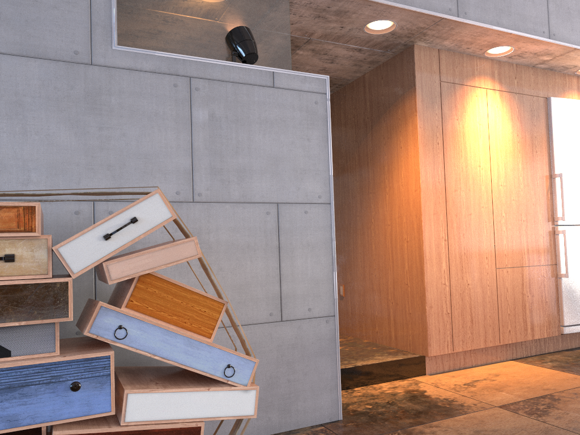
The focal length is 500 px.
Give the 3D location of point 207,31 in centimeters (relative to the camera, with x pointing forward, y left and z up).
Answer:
(295, 61, 116)

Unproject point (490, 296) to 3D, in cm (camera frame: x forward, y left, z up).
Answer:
(437, -156, -59)

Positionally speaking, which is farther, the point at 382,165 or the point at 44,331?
the point at 382,165

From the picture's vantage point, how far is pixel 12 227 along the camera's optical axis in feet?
5.50

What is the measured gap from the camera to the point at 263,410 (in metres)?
2.86

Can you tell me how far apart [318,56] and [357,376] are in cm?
267

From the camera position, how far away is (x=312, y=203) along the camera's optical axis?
3078 mm

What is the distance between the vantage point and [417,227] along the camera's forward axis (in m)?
4.12

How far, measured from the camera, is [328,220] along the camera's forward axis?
3121 millimetres

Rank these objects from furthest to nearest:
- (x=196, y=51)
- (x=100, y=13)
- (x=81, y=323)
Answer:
(x=196, y=51) > (x=100, y=13) > (x=81, y=323)

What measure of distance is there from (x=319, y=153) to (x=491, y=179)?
205cm

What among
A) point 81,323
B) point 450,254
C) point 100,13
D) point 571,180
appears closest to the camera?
point 81,323

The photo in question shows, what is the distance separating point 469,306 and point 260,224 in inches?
87.5

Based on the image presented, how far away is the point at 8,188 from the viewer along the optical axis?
2353mm

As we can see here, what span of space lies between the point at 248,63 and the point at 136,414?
2.05 metres

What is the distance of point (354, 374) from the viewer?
3772 mm

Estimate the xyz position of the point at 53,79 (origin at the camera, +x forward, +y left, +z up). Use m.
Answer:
(2.47, 1.27, 0.73)

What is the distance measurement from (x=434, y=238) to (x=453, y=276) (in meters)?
0.37

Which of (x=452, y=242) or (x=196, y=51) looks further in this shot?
(x=452, y=242)

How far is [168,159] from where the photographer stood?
8.85 feet

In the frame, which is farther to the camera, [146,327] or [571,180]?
[571,180]

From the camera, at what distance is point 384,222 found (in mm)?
4529

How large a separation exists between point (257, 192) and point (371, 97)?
2230 millimetres
